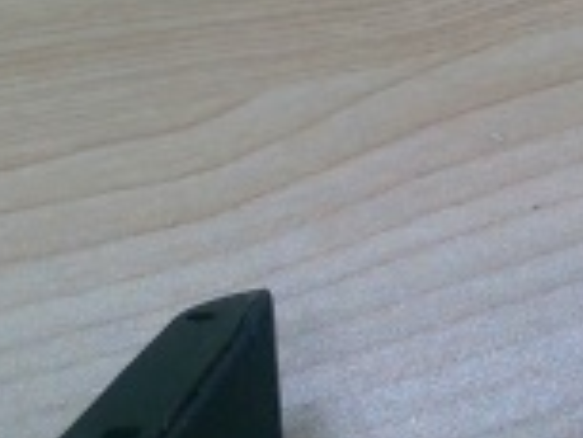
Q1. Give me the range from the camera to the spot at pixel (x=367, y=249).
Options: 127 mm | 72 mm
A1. 127 mm

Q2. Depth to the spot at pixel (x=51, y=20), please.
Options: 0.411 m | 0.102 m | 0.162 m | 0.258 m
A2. 0.162 m

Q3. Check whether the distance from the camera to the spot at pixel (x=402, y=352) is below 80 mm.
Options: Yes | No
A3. No

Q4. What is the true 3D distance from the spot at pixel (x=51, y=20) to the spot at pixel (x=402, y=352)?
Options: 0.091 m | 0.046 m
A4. 0.091 m

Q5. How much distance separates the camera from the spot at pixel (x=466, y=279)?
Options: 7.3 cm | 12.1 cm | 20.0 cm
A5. 12.1 cm

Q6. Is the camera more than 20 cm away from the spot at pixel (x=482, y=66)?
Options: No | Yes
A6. No

